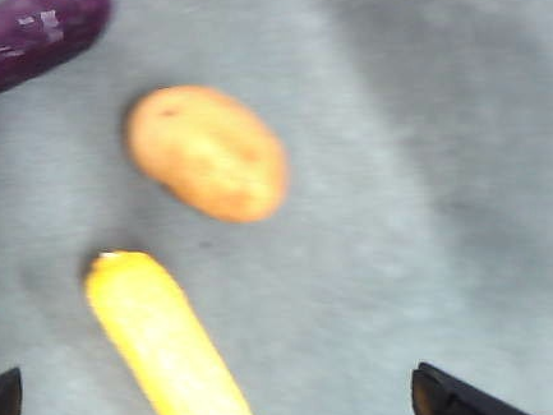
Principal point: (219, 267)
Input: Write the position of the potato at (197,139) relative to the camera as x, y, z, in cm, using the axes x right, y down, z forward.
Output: (-1.1, -6.7, 30.1)
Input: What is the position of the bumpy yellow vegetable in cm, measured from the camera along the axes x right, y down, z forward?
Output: (-3.5, 2.2, 27.7)
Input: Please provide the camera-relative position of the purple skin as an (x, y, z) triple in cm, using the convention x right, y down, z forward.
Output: (-8.6, -13.0, 30.4)
